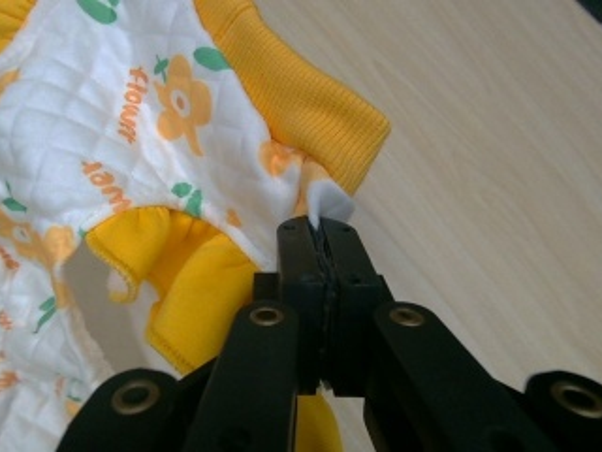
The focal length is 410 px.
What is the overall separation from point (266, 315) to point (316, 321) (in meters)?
0.012

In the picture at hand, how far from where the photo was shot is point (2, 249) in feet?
0.472

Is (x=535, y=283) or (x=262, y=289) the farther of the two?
(x=535, y=283)

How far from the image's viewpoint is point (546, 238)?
0.766ft

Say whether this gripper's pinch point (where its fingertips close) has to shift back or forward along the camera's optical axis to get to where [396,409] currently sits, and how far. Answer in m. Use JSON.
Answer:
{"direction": "back", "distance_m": 0.047}

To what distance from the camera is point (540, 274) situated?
226 mm

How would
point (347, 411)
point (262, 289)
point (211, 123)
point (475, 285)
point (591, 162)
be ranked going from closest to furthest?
point (262, 289) < point (211, 123) < point (347, 411) < point (475, 285) < point (591, 162)

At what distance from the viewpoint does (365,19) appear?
10.12 inches

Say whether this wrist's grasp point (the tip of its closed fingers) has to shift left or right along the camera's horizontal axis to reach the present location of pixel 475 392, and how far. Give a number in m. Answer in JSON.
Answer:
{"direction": "right", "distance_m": 0.020}

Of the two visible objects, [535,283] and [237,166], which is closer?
[237,166]

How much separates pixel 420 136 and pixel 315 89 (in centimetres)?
15.1

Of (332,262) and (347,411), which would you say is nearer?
(332,262)

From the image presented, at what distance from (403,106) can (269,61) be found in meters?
0.153

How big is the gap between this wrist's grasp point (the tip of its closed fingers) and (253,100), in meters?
0.044

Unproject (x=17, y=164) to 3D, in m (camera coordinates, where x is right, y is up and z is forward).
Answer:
(-0.071, 0.015, 0.099)

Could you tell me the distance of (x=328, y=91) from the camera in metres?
0.102

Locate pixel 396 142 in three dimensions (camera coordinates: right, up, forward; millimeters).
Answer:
(53, 47, 233)

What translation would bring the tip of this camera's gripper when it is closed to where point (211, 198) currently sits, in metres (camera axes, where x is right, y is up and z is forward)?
(-0.028, 0.014, 0.002)

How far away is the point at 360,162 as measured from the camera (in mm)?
104

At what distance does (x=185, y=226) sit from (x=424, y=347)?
0.246 feet

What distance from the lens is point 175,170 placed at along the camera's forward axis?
11.8cm

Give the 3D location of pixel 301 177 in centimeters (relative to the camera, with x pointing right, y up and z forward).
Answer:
(0.0, 1.2, 9.9)

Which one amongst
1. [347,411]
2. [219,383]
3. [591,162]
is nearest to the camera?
[219,383]

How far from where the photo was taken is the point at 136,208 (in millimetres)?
106

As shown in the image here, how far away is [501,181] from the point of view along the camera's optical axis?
0.239 metres

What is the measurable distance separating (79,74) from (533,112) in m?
0.255

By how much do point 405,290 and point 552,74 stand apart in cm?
18.5
